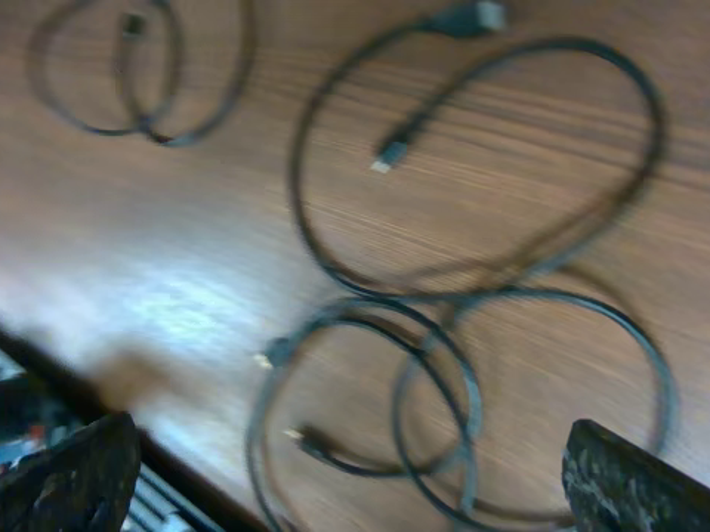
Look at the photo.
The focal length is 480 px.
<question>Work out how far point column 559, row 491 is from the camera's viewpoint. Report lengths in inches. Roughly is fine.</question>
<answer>11</answer>
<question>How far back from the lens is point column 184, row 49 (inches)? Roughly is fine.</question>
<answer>17</answer>
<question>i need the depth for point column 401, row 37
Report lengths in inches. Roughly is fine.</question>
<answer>13</answer>
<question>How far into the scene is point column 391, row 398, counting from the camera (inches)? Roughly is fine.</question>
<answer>13</answer>
